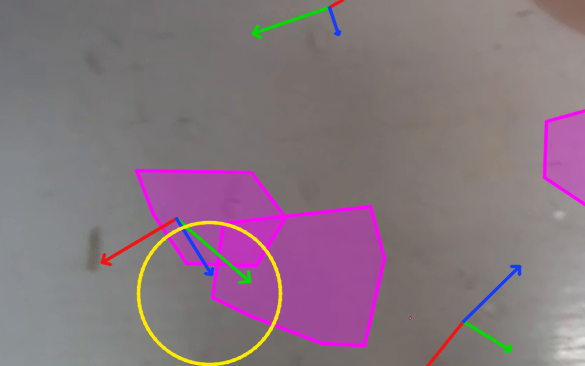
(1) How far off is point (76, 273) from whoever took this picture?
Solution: 10.2 centimeters
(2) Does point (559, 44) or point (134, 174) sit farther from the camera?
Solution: point (134, 174)
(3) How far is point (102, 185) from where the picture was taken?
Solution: 9.6 centimeters
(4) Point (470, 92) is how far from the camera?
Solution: 7.3 centimeters
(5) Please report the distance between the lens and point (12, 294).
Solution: 10.6 centimeters
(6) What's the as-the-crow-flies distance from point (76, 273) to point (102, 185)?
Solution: 1.8 centimeters
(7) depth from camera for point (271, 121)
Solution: 8.5 centimeters
